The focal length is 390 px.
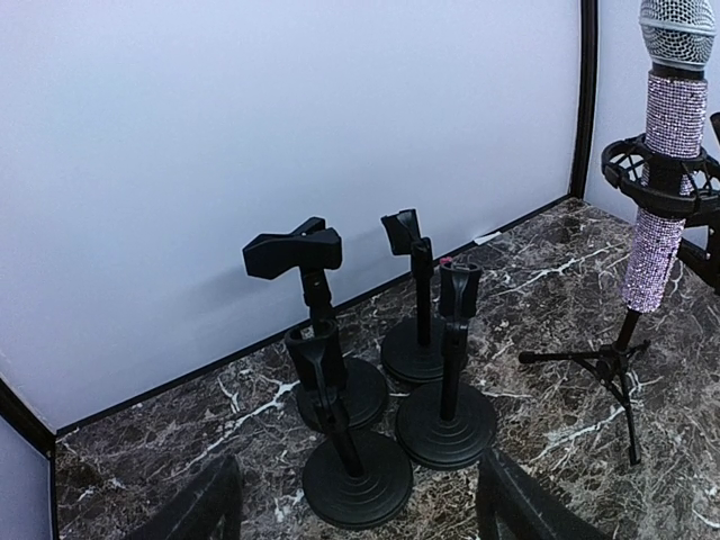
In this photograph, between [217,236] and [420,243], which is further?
[217,236]

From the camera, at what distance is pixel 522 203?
0.742 m

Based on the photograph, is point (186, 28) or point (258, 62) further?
point (258, 62)

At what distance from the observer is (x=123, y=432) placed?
42.5 cm

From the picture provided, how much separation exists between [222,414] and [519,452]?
35.1 centimetres

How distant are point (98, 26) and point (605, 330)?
72.6 centimetres

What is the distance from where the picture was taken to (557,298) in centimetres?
53.2

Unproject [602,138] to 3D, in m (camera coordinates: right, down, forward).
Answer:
(0.579, -0.306, 0.725)

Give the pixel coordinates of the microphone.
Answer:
[677, 116]

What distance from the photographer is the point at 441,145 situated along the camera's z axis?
1.879 ft

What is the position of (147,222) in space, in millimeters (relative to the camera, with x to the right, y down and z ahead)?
(-237, -58, 407)

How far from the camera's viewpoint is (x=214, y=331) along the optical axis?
0.517 metres

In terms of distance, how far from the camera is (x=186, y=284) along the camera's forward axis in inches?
18.34

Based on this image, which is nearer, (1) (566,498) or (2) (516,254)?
(1) (566,498)

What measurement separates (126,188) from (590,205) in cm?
87.5

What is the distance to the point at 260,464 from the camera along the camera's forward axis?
0.383 meters

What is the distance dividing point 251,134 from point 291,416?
0.336 metres

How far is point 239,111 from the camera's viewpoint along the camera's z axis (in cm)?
40.4
